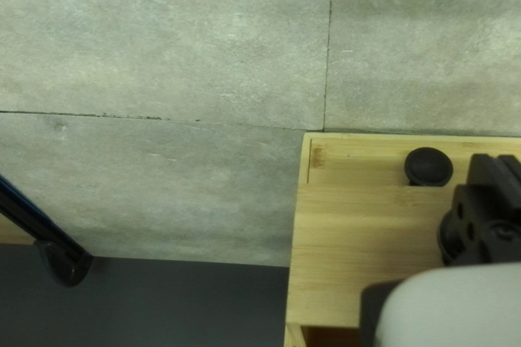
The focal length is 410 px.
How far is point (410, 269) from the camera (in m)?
0.189
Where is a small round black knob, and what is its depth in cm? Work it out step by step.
Position in the image: (428, 165)
Endpoints: (404, 166), (452, 166)
Size in the image = 452 - 404 = 48 px
Real size ~ 3.1 cm
Depth = focal length * real size / size in the image = 410 * 3.1 / 48 = 26.5 cm
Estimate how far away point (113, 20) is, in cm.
24.0
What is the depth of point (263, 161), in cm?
35.7
